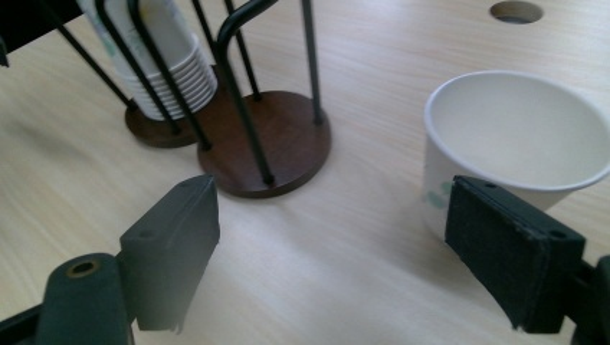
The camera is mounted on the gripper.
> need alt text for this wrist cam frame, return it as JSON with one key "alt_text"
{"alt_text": "A robot gripper over a light wood tabletop, with a white cup on the right and a stack of cups in a wire holder at the upper left."}
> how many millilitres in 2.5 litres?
2500 mL
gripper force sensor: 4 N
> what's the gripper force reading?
4 N
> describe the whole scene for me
Two dark gripper fingers reach in over a light wood-grain surface. A single white cup stands near the right finger, and a black wire holder with round bases sits at the upper left with stacked cups in it. There's also a round hole in the surface near the top right.
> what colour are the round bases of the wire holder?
They're dark brown.
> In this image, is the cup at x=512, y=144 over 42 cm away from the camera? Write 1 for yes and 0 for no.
0
